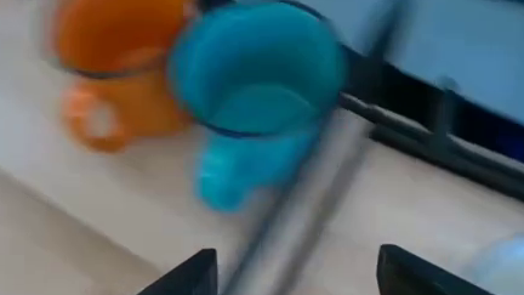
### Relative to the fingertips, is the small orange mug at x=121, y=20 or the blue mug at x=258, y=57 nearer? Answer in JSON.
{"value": "blue mug"}

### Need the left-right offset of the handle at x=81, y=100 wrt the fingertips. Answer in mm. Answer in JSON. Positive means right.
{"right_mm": -139}

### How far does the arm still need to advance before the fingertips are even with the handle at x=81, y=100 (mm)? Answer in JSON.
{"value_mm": 192}

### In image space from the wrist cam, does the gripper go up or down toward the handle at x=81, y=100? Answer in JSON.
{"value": "up"}

